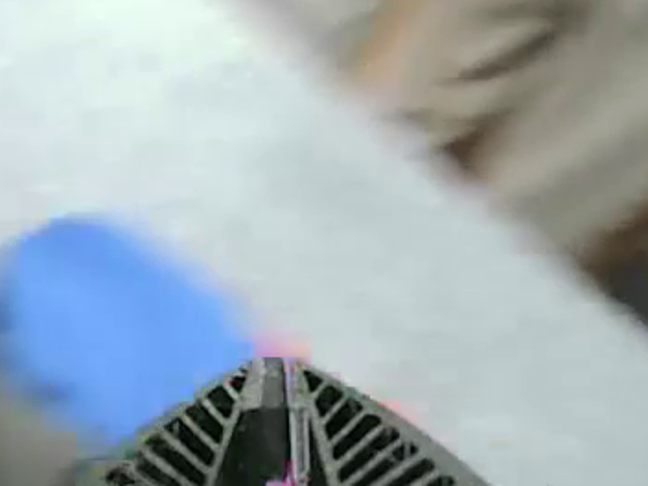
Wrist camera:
1. How far is the point at x=580, y=308 from me, looking through this camera (inches)? Digits only.
19
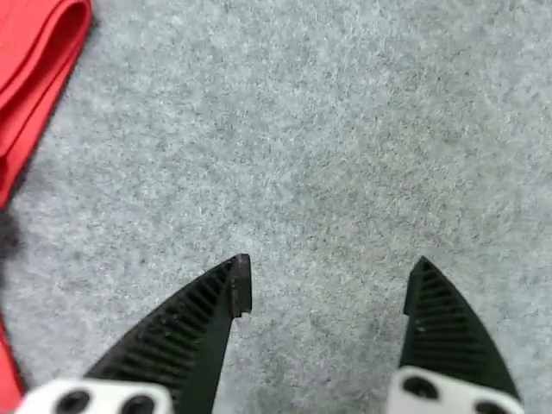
2. How far is the point at x=110, y=278 from me, looking through this camera (inches)? Digits only.
7
